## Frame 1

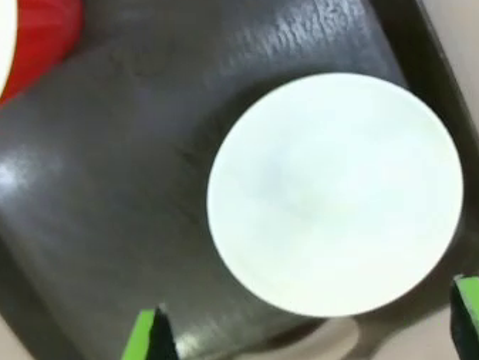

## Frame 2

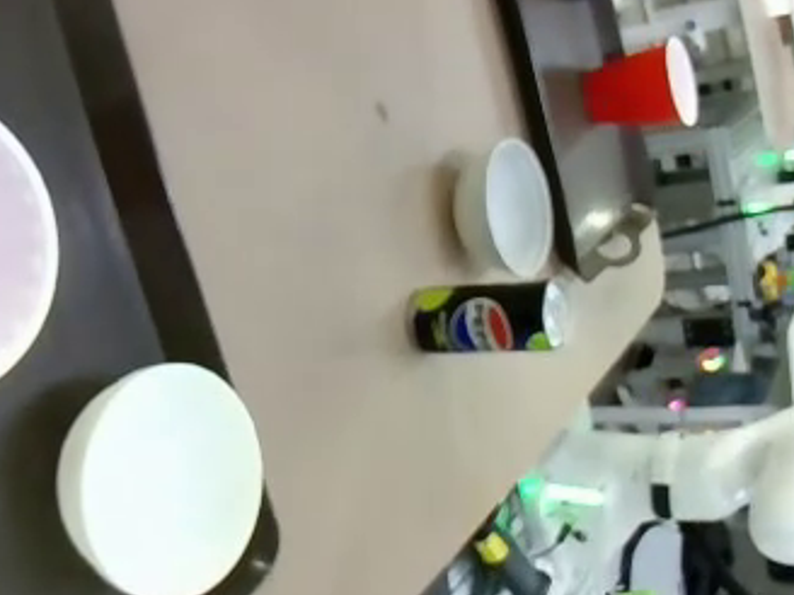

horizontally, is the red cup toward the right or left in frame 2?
right
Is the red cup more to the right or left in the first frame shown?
left
